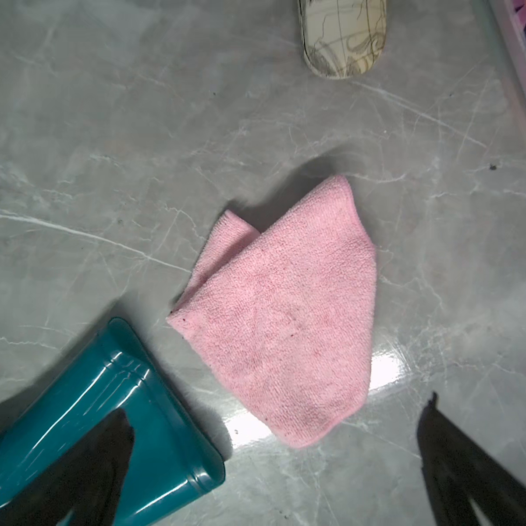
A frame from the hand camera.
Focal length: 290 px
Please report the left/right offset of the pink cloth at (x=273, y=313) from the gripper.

0.007m to the right.

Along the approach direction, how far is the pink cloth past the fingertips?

Approximately 0.124m.

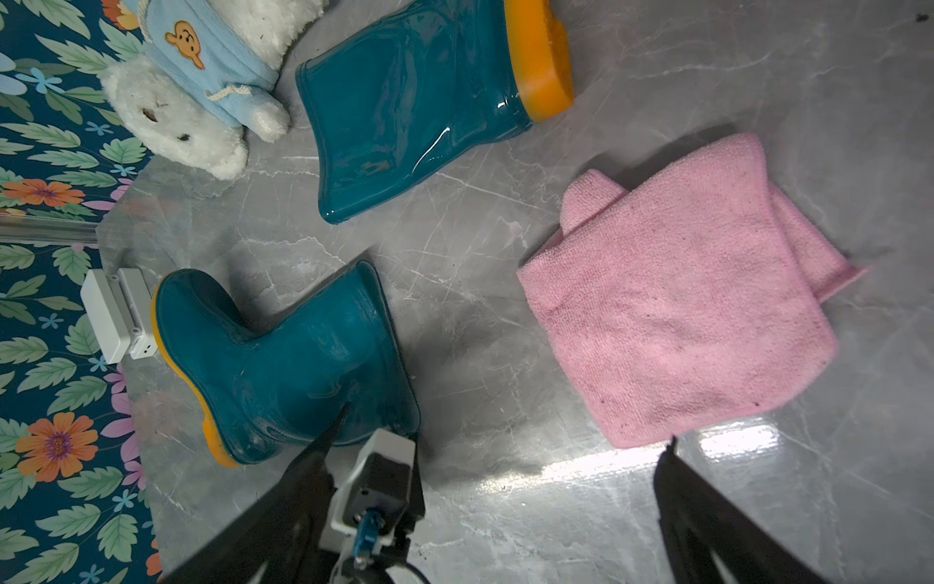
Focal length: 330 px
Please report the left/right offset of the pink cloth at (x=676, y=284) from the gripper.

0.134m to the right.

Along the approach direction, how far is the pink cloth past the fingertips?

Approximately 0.137m.

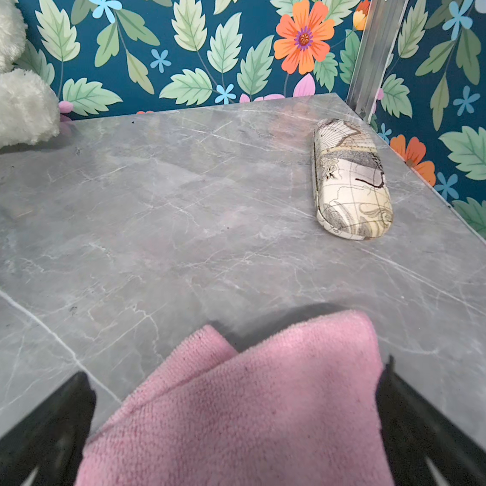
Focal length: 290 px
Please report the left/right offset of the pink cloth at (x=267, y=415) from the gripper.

0.020m to the right.

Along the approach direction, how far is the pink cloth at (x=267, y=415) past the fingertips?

Approximately 0.019m.

